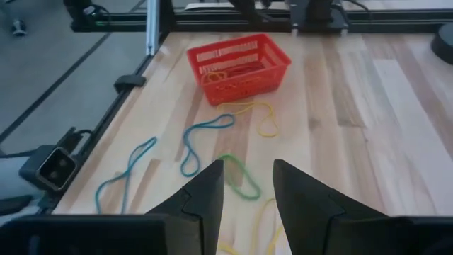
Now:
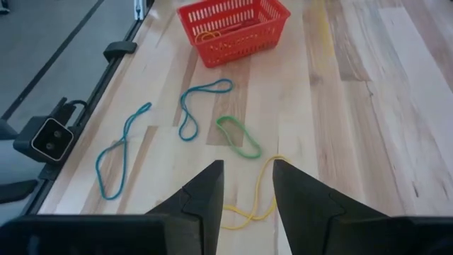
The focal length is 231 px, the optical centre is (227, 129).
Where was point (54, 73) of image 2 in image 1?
[60, 93]
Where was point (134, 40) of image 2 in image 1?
[143, 74]
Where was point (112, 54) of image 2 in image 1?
[121, 87]
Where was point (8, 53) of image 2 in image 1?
[18, 72]
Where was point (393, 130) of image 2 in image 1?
[388, 178]
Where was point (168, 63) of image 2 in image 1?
[174, 98]
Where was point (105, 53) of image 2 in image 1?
[115, 85]
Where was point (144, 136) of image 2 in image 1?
[146, 169]
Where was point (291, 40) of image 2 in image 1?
[292, 84]
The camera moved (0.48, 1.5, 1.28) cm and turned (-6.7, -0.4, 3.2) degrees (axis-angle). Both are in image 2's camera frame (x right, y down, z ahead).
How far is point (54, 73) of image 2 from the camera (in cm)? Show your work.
Match in image 1: (60, 93)
Lens distortion: small
Corrected for the turn = (60, 93) rotated by (6.7, 0.4, -3.2) degrees = (56, 75)
Parallax in x = 56 - 54 = 2 px, too small to triangulate
Depth by eye ≈ 182.1 cm
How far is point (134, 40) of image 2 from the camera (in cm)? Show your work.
Match in image 1: (143, 74)
Lens distortion: small
Corrected for the turn = (143, 74) rotated by (6.7, 0.4, -3.2) degrees = (138, 50)
Parallax in y = 50 - 40 = 10 px
Pixels from centre = 50 - 129 = -79 px
Depth = (focal length * move down - pixels from centre * move ahead) / parallax = (231 * 1.5 - (-79) * 1.28) / 10 = (346.5 - (-101.12)) / 10 = 447.62 / 10 = 44.8 cm
